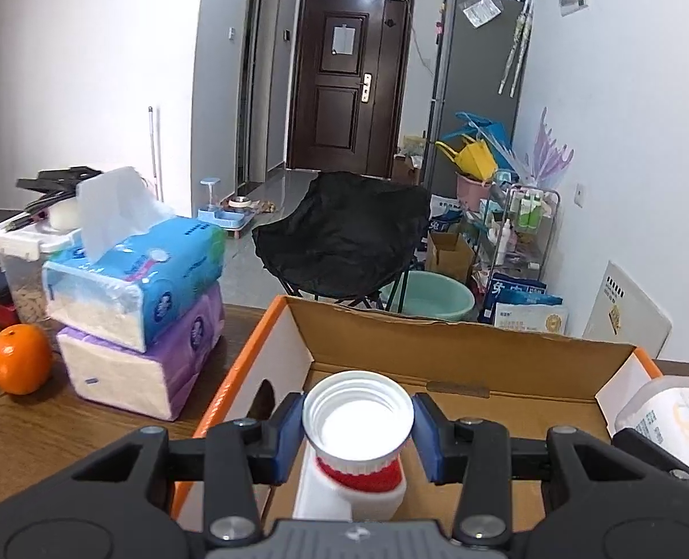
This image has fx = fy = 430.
How long would a straight line from point (151,323) to point (443,148) be in centimetres? A rough figure will do.
Answer:
253
Which of the two, point (151,323) or point (356,242), is further from the camera?
Answer:
point (356,242)
Which object, point (200,282) or point (666,179), has more distance to the camera?
Answer:
point (666,179)
Report the depth value at point (324,434). Use centimetres. A rough figure will do.
Answer:
14
From the camera, how far is point (446,70) in centimetres? A rough figure will do.
Answer:
248
